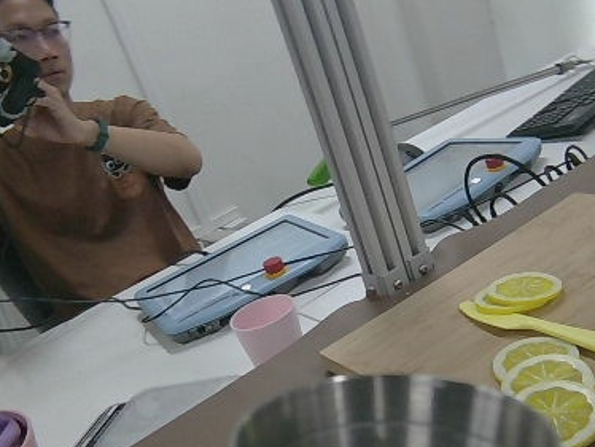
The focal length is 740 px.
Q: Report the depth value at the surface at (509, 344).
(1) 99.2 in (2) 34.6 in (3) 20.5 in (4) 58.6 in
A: 3
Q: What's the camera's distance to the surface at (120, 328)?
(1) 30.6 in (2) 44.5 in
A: 2
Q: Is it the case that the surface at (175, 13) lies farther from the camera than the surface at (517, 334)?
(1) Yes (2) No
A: 1
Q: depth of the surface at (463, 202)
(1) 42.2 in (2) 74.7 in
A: 1
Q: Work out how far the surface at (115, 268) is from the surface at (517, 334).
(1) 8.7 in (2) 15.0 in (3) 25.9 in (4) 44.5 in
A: 4
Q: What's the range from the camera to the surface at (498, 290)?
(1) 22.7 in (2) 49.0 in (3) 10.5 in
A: 1
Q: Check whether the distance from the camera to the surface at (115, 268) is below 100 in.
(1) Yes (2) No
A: 1
